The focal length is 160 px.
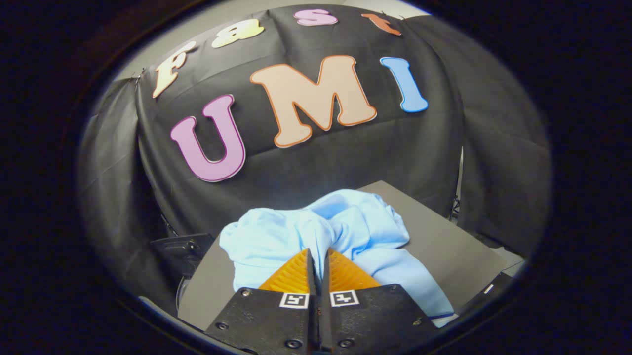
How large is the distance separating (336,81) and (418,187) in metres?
0.55

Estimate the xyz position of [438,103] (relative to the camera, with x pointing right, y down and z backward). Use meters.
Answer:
(0.477, -0.375, -0.439)

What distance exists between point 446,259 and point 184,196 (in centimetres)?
82.3

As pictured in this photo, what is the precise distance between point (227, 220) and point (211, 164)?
0.903ft

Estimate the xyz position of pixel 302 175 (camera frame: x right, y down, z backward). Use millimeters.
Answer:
(-56, -31, -520)

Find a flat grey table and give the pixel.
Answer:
[444, 246]

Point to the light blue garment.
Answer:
(365, 231)

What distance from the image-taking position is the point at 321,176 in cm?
52.7

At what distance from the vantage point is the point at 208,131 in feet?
1.35

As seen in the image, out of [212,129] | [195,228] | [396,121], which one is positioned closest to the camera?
[212,129]

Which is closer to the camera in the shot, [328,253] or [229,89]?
[328,253]

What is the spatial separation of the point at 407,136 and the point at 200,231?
38.94 inches

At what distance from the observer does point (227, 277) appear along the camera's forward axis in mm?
161

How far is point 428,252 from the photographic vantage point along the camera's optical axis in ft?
0.44

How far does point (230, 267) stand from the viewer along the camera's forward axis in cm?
18.2

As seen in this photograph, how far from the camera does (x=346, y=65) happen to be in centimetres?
36.6

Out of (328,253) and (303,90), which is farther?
(303,90)

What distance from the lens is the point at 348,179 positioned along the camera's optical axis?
1.776 feet

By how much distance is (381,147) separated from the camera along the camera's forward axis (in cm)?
50.4
